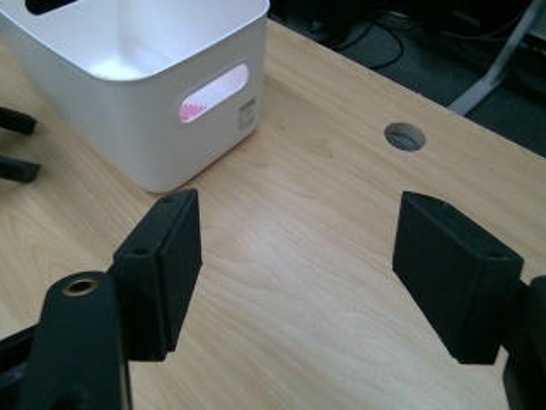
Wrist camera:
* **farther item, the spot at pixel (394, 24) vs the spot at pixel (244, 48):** the spot at pixel (394, 24)
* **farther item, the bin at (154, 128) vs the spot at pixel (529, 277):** the spot at pixel (529, 277)
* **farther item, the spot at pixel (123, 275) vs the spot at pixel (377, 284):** the spot at pixel (377, 284)
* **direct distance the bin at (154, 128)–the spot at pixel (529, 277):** 364mm
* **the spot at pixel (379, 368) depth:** 295mm
